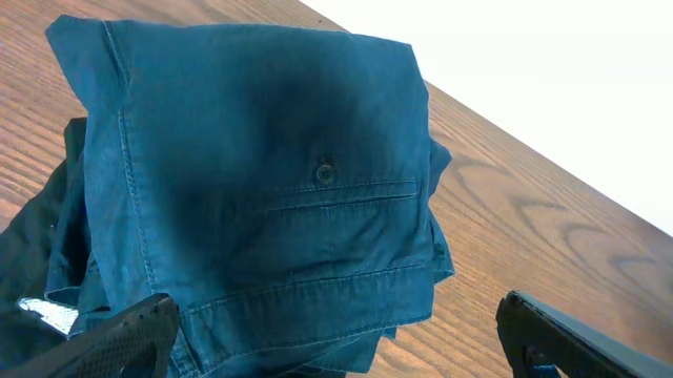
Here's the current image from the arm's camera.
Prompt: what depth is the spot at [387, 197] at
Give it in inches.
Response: 10.0 in

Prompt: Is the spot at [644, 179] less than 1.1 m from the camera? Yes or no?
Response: yes

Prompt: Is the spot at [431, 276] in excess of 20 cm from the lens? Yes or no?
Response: yes

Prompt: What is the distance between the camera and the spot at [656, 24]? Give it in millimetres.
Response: 328 mm

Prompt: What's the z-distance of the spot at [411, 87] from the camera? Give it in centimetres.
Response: 27.2 cm

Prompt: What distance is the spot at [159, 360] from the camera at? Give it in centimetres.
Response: 8.8 cm

